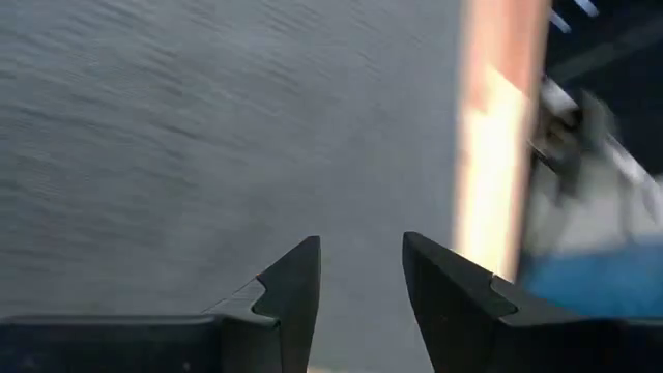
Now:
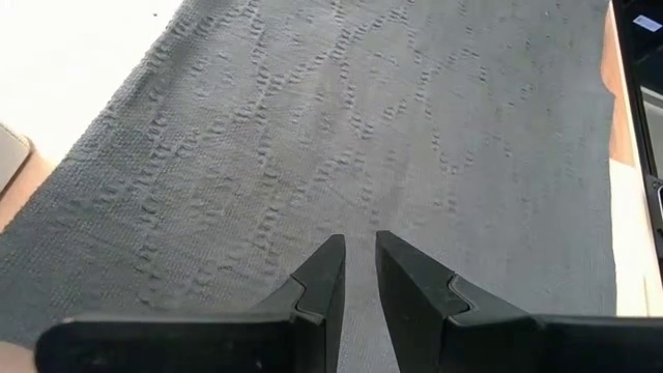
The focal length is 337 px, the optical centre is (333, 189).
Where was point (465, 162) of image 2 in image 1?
[358, 24]
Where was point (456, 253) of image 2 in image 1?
[317, 105]
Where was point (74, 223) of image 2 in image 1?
out of view
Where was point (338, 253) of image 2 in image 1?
on the gripper
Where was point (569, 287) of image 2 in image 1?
[433, 179]
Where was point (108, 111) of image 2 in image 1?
out of view
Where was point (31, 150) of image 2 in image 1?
out of view
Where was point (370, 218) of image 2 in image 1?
[220, 33]
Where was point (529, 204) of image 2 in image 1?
[416, 91]
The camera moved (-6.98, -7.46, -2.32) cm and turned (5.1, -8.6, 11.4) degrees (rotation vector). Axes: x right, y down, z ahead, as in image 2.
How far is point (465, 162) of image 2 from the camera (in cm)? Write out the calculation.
Match in image 1: (358, 24)
Lens distortion: small
With the camera's turn undone = (358, 24) rotated by (-5.1, 8.6, -11.4) degrees = (378, 51)
Parallax in y = 51 - 162 = -111 px
Pixels from centre = 51 - 189 = -138 px
Depth = (focal length * move down - pixels from centre * move ahead) / parallax = (337 * (-7.46) - (-138) * (-2.32)) / (-111) = (-2514.02 - 320.16) / (-111) = -2834.18 / (-111) = 25.5 cm
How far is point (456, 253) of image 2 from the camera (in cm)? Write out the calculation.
Match in image 1: (317, 105)
Lens distortion: small
With the camera's turn undone = (317, 105) rotated by (-5.1, 8.6, -11.4) degrees = (354, 136)
Parallax in y = 136 - 253 = -117 px
Pixels from centre = 136 - 189 = -53 px
Depth = (focal length * move down - pixels from centre * move ahead) / parallax = (337 * (-7.46) - (-53) * (-2.32)) / (-117) = (-2514.02 - 122.96) / (-117) = -2636.98 / (-117) = 22.5 cm
